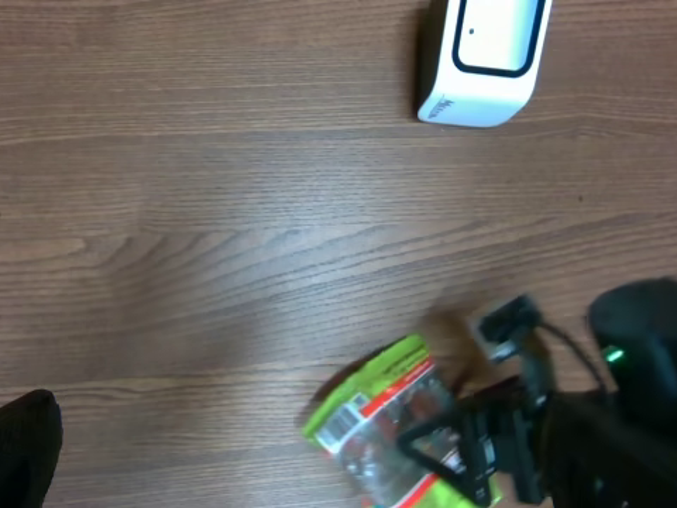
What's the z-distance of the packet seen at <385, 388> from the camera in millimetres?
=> 382 millimeters
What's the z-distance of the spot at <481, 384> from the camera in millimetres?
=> 449 millimeters
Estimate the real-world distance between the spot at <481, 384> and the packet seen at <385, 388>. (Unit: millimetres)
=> 118 millimeters
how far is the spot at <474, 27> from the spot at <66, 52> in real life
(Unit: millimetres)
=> 353 millimeters
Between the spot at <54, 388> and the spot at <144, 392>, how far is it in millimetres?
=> 75 millimeters
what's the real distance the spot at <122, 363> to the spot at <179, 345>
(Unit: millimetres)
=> 51 millimeters
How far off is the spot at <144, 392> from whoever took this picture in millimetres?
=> 381 millimeters
